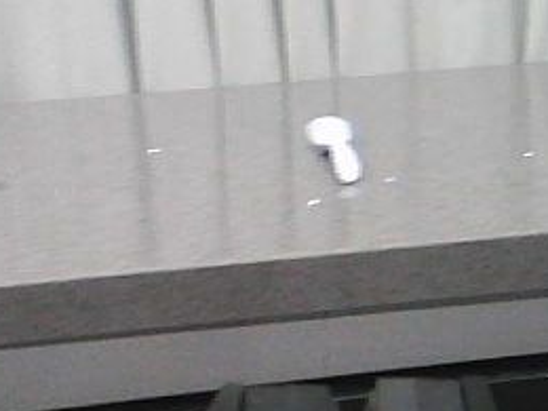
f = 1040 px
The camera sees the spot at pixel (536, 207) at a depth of seventy-one centimetres.
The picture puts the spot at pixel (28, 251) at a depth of seventy-two centimetres.
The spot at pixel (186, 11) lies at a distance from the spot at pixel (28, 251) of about sixty centimetres.
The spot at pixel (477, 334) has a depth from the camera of sixty-eight centimetres.
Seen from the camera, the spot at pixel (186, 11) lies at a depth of one hundred twenty-five centimetres.
